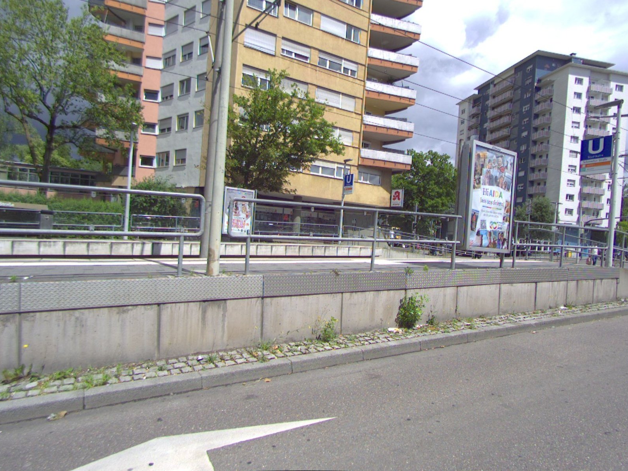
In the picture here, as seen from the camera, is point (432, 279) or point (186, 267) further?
point (432, 279)

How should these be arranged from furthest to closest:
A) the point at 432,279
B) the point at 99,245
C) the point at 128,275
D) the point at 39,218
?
the point at 39,218, the point at 99,245, the point at 432,279, the point at 128,275

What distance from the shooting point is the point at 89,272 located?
419cm

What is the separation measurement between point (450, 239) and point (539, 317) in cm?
226

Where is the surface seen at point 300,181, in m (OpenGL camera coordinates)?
(-1.09, 4.12, -30.47)

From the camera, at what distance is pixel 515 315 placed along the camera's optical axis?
695 centimetres

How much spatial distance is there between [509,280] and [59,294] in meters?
7.27

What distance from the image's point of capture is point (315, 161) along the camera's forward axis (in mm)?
31135

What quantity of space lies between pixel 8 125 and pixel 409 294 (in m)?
35.6

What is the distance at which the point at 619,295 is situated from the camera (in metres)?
9.99

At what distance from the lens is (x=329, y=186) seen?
1251 inches

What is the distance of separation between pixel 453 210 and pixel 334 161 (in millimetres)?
25736

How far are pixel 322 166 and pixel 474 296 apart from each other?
25.9 m

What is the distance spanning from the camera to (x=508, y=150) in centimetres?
743

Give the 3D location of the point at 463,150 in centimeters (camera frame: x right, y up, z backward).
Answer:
(260, 142, -681)

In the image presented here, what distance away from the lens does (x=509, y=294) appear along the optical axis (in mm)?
7459

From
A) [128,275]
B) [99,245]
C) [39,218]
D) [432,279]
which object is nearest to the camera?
[128,275]

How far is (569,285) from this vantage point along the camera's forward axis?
8682 millimetres

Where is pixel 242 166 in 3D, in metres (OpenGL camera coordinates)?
(-4.39, 4.09, -23.68)

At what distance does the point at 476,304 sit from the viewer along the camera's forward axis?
692 centimetres

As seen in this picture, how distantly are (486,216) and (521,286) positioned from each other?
1653 mm

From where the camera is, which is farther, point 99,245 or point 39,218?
point 39,218
